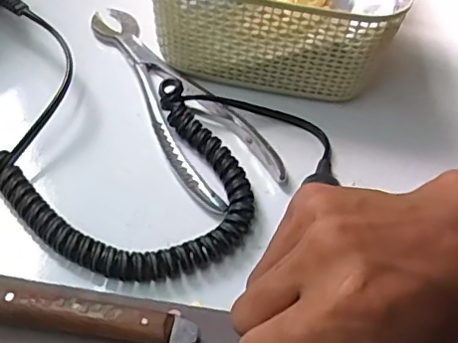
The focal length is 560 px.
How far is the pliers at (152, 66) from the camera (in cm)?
37.6
